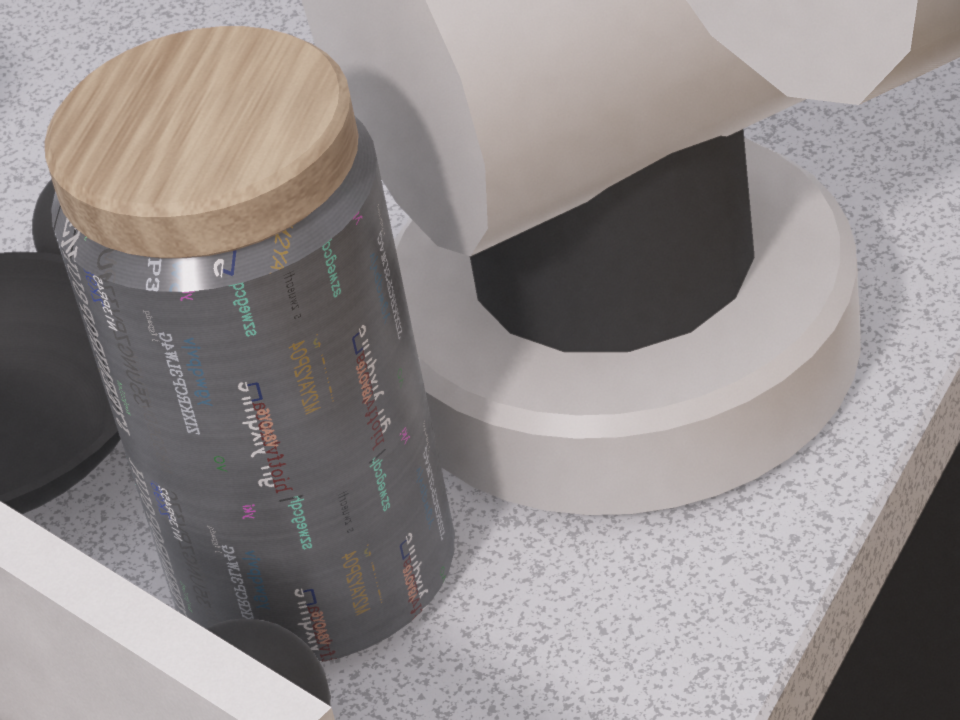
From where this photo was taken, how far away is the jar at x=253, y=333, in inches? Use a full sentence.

Looking through the camera, the jar at x=253, y=333 is about 21.7 inches away.

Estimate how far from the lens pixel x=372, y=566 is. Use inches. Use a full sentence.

The distance from the camera to pixel x=372, y=566 comes out to 24.0 inches.

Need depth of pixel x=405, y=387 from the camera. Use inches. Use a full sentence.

The camera is separated from pixel x=405, y=387 by 23.4 inches.

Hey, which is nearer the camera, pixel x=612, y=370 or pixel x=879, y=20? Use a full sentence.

Out of pixel x=612, y=370 and pixel x=879, y=20, closest to the camera is pixel x=879, y=20.

